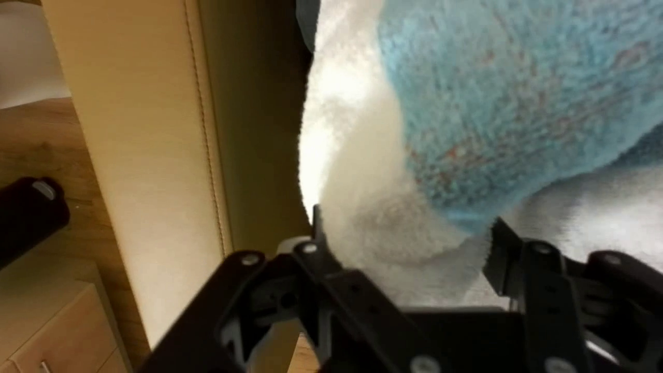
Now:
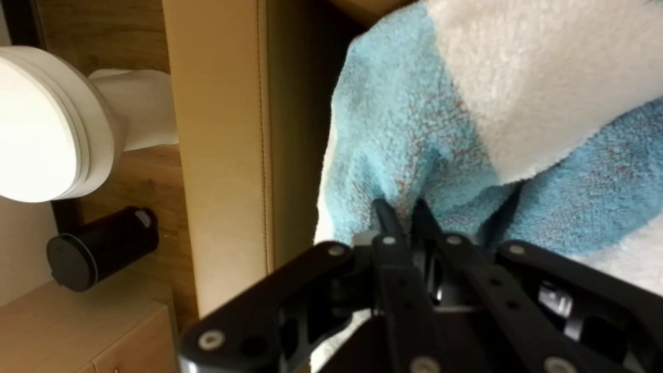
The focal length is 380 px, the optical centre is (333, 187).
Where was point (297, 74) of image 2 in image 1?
out of view
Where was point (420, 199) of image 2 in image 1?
moved
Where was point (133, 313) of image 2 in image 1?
[53, 298]
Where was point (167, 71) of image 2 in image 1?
[37, 3]
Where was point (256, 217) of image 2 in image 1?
[197, 166]
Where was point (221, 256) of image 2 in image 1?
[156, 222]
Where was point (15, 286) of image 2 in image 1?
out of view
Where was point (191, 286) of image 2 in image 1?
[119, 258]
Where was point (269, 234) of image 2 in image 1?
[219, 187]
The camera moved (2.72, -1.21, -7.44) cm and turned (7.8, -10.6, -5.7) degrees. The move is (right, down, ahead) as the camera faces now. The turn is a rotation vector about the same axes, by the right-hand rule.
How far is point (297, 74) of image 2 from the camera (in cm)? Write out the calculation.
In image 1: out of view, so can't triangulate
Estimated depth ≈ 33.8 cm
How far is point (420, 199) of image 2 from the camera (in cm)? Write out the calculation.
In image 1: it moved, so can't triangulate
Estimated depth ≈ 16.2 cm
